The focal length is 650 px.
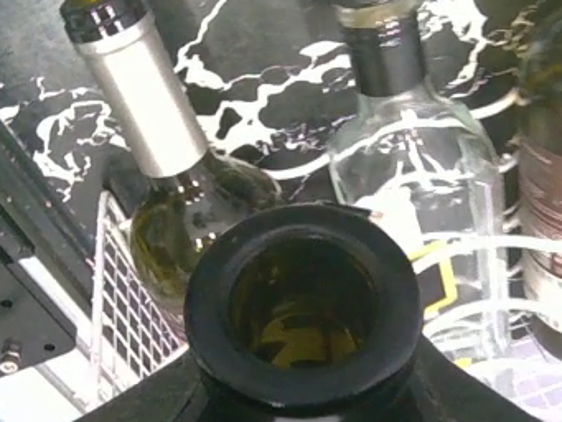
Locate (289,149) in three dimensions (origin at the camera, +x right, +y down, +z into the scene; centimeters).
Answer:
(0.4, -3.0, 32.2)

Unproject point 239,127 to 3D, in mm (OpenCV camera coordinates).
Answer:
(-19, -39, 311)

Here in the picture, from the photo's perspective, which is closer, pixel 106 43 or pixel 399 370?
pixel 399 370

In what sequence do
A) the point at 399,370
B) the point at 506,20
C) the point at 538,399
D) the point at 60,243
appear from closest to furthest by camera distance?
the point at 399,370
the point at 506,20
the point at 60,243
the point at 538,399

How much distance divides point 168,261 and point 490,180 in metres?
0.138

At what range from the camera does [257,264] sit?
3.83 inches

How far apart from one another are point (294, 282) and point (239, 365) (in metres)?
0.021

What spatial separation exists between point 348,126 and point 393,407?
189mm

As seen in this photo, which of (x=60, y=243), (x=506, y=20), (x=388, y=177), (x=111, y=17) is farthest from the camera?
(x=60, y=243)

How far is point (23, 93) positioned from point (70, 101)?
1.9 cm

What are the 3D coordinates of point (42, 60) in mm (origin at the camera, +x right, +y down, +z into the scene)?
(-99, -63, 277)

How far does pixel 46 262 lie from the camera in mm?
350

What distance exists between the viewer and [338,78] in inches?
11.91

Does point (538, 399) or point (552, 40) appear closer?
point (552, 40)

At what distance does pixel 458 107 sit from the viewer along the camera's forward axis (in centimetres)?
26.2

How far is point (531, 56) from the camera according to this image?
27.2 centimetres

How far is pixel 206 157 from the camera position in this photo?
0.259 m

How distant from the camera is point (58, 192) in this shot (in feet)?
1.040

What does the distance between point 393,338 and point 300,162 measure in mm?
246

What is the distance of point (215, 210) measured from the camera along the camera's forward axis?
0.266m

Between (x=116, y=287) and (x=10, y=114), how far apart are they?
0.288 ft

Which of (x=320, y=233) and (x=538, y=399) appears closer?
(x=320, y=233)

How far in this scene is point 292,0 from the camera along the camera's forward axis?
277 mm
